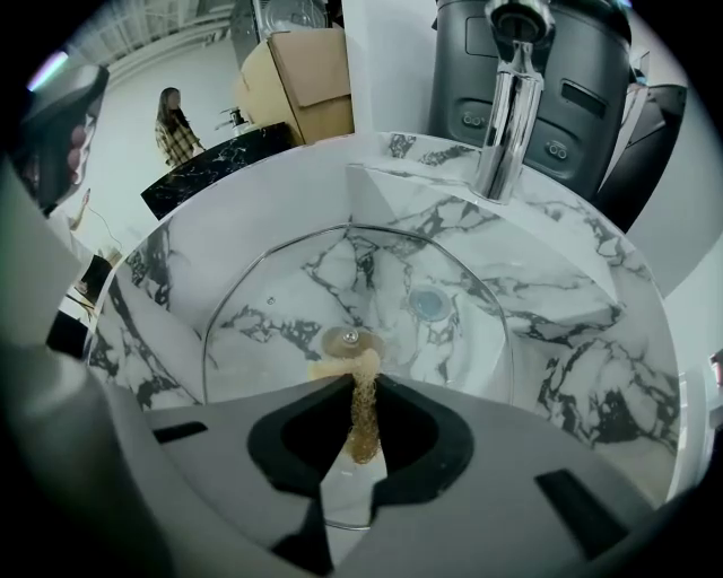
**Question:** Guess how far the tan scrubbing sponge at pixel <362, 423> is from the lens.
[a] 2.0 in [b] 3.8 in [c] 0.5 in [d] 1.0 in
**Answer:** b

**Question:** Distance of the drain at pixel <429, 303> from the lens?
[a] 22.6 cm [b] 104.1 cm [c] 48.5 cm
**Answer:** a

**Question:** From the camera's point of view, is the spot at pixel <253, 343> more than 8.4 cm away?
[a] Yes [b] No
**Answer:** a

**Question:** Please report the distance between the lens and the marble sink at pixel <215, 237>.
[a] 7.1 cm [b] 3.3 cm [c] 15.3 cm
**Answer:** c

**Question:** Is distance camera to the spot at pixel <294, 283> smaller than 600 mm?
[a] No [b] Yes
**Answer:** b

